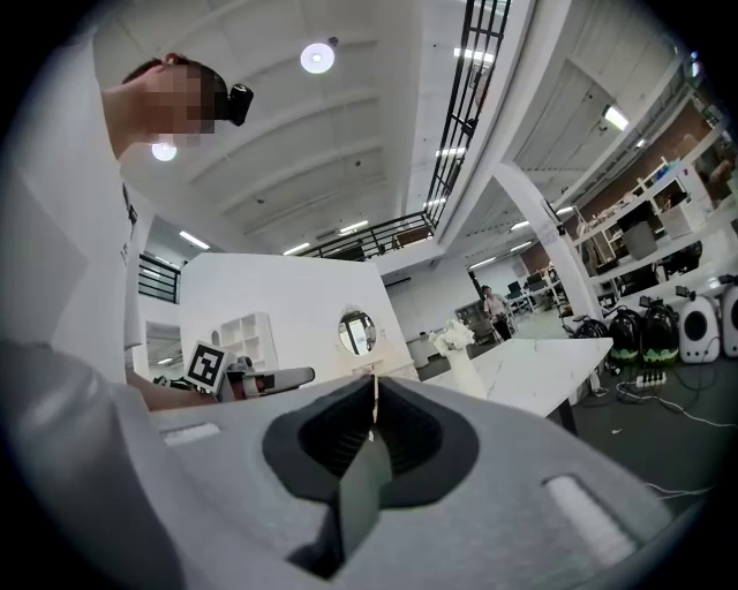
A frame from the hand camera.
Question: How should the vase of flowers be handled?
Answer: Gently, by the body, keeping it upright.

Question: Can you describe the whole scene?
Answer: A wide fisheye view looks out over a gripper into a bright, high-ceilinged room with white walls and a railed upper level. A person in white with a head-mounted device stands on the left, and a white table, a vase of pale flowers and a mirror are ahead. On the right are shelves, cables on a dark floor and a row of backpack-like items, with another person farther back.

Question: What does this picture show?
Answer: It shows a fisheye view from a gripper in a large white indoor space, with a person standing close by on the left.

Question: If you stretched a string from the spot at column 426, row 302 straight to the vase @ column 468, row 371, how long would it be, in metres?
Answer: 4.57

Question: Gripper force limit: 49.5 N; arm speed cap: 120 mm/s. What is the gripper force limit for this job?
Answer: The gripper force limit is 49.5 N.

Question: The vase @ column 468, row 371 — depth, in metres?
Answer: 0.49

